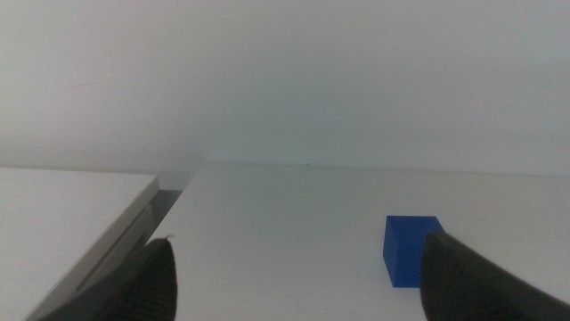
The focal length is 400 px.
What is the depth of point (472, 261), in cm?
9.6
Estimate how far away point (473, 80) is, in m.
0.579
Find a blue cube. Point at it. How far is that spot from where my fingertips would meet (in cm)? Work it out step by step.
Where the fingertips would meet: at (298, 265), depth ≈ 11.9 cm
Blue cube: at (408, 228), depth ≈ 40.2 cm
Forward = object depth - fingertip depth = 40.2 - 11.9 = 28.3 cm
Right of the fingertips ≈ 11.9 cm
Down from the fingertips ≈ 3.6 cm
Total distance = √(forward² + right² + down²) = √(28.3² + 11.9² + 3.6²) = 30.9 cm
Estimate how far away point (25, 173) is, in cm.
62.2
